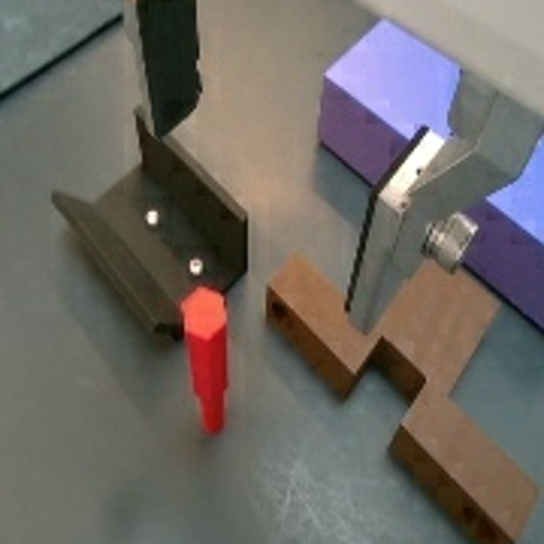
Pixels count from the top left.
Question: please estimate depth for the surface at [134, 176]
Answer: 38.5 centimetres

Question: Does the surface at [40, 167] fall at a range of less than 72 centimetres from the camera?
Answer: yep

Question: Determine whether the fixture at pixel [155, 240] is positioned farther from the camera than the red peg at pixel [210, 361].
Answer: yep

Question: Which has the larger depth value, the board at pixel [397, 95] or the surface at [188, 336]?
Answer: the board at pixel [397, 95]

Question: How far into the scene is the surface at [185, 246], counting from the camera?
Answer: 35.7 centimetres

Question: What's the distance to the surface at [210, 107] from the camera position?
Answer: 43.8 centimetres

